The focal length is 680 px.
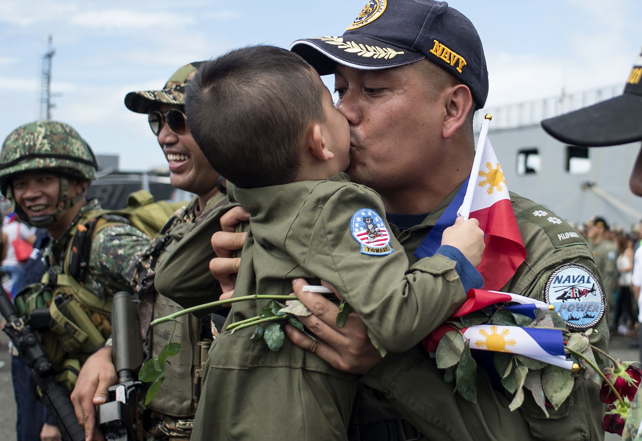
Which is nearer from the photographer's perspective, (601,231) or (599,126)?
(599,126)

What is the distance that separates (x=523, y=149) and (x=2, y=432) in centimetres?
3537

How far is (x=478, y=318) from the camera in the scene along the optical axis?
1.60 meters

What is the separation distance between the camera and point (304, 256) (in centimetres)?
159

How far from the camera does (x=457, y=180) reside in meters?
2.12

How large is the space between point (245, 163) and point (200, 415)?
0.63 metres

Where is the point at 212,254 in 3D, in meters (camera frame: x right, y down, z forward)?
(-0.33, 0.11, 2.07)

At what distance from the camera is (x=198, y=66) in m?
3.04

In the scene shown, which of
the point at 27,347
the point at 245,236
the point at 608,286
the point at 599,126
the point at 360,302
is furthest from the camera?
the point at 608,286

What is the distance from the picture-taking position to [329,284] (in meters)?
1.57

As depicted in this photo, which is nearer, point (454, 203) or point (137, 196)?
point (454, 203)

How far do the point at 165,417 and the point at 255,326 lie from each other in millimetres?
1129

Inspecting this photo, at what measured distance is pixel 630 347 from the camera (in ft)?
43.7

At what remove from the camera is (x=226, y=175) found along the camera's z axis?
1776mm

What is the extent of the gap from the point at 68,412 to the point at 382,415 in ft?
6.33

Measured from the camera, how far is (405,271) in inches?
61.3

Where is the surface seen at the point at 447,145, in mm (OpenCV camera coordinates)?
(369, -222, 2069)

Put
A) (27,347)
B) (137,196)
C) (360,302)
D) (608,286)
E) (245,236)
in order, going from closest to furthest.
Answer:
(360,302), (245,236), (27,347), (137,196), (608,286)

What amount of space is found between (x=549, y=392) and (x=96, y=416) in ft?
5.96

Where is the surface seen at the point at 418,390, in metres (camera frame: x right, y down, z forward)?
(0.23, 0.39, 1.60)

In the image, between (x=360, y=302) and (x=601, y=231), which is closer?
(x=360, y=302)

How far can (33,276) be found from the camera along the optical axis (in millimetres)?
4054

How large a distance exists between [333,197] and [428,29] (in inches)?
26.6
